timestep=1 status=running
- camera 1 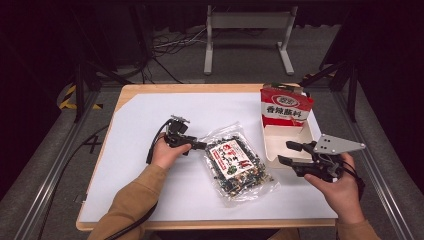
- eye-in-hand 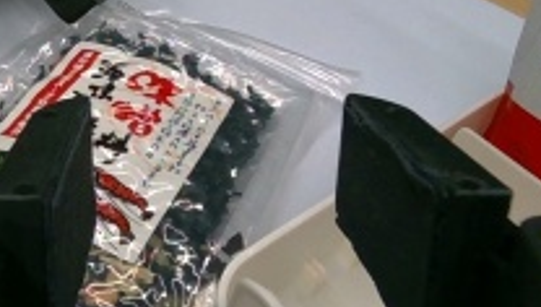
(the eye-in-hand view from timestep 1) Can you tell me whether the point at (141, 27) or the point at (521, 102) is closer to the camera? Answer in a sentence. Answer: The point at (521, 102) is closest.
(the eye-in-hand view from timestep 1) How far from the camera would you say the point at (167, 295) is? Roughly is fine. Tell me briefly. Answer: Around 23 centimeters.
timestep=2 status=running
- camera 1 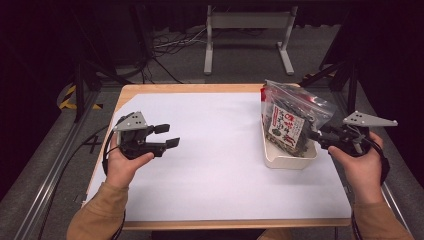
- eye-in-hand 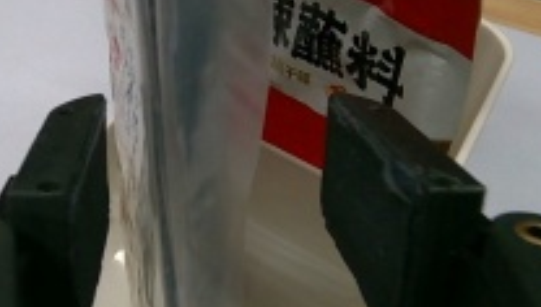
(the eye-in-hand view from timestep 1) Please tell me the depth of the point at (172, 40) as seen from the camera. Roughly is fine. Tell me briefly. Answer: Close to 35 centimeters.
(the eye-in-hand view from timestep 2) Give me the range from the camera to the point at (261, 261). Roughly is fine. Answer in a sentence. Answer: I'd estimate 28 centimeters.
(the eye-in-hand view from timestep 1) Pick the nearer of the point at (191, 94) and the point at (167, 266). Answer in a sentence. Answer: The point at (167, 266) is closer.
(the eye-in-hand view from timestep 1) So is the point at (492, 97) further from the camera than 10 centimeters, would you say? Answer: yep
